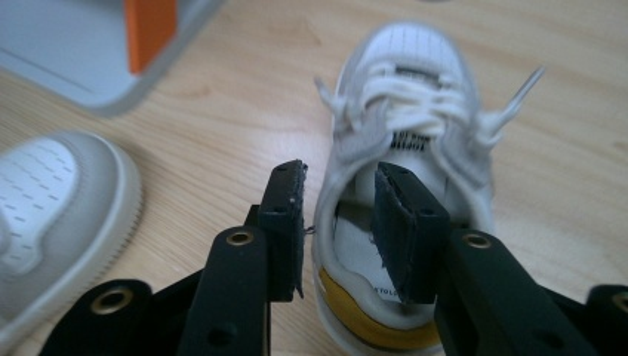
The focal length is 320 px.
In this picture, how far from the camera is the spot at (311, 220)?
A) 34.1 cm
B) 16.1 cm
B) 16.1 cm

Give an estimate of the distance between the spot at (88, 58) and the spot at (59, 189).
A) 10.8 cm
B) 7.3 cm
A) 10.8 cm

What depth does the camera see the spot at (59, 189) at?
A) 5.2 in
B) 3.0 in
A) 5.2 in

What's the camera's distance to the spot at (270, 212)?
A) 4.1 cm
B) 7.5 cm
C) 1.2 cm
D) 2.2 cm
B) 7.5 cm

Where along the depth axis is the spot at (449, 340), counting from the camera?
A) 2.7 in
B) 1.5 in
A) 2.7 in

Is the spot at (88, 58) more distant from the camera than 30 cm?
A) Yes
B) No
B) No

